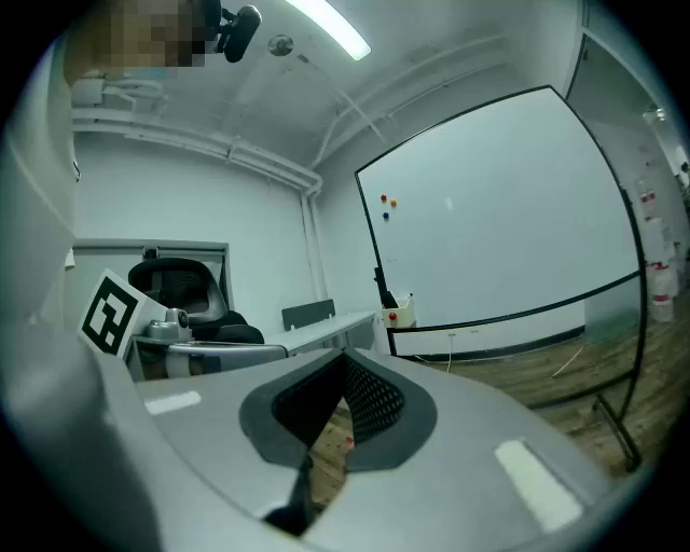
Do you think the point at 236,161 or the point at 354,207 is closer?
the point at 236,161

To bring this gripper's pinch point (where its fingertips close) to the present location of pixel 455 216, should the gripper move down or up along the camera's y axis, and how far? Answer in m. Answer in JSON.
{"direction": "up", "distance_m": 0.282}

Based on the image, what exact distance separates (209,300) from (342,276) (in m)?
2.031

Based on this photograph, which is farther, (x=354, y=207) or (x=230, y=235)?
(x=354, y=207)

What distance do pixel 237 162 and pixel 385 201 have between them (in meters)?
1.932

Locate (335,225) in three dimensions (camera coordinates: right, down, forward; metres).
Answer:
(-0.143, -0.723, 2.405)

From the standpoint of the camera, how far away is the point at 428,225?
0.632 metres

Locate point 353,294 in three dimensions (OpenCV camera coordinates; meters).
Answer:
(0.109, 0.299, 2.271)

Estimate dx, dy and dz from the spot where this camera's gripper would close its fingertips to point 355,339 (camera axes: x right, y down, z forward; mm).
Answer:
(153, 909, 2189)

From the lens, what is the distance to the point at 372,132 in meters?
1.937

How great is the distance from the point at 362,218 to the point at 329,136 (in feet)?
4.271

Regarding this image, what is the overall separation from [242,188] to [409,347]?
293.1 cm

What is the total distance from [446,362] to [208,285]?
2.203 m

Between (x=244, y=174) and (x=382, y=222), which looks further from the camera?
(x=244, y=174)

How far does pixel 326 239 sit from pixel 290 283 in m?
0.939

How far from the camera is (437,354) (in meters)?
1.675

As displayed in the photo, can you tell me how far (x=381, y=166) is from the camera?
75.0cm

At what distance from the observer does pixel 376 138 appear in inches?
74.95

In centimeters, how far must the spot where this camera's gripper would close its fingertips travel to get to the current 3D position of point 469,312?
66.1

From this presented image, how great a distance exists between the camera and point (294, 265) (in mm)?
2096

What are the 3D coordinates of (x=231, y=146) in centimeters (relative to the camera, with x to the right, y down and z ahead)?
(-123.7, -138.5, 128.2)

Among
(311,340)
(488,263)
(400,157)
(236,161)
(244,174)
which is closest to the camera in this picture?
(488,263)

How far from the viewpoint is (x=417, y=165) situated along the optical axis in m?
0.633

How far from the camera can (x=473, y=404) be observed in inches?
1.66

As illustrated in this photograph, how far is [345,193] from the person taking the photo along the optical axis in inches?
89.48

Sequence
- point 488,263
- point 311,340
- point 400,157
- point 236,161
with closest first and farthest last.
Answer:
point 488,263 → point 400,157 → point 311,340 → point 236,161

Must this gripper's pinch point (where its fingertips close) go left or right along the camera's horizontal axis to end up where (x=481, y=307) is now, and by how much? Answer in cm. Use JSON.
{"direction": "right", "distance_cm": 52.6}
